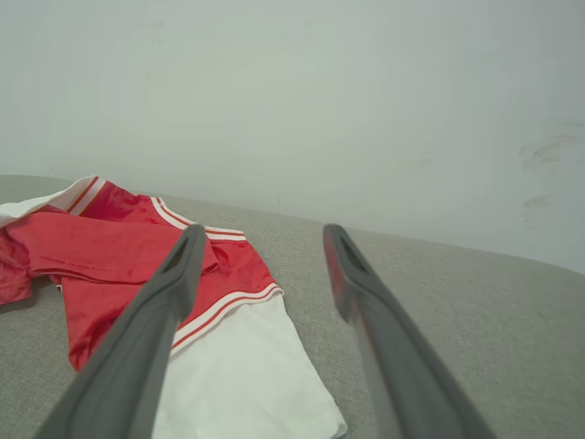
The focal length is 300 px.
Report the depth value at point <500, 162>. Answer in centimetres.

55.2

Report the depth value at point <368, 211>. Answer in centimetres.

63.5

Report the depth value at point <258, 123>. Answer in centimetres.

59.4

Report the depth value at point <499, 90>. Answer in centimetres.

50.4

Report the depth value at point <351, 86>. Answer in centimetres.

53.7

